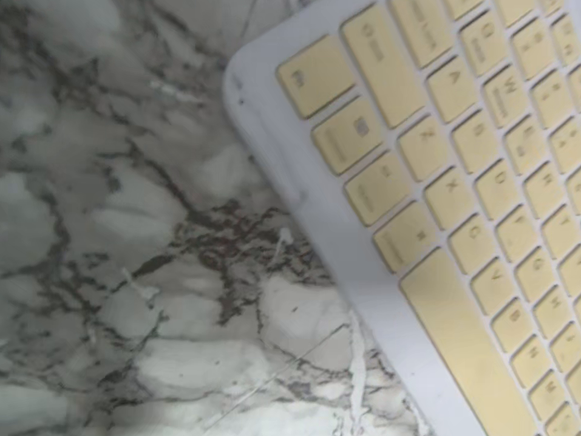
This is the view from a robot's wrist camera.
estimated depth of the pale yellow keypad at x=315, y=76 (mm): 112
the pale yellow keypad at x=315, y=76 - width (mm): 19
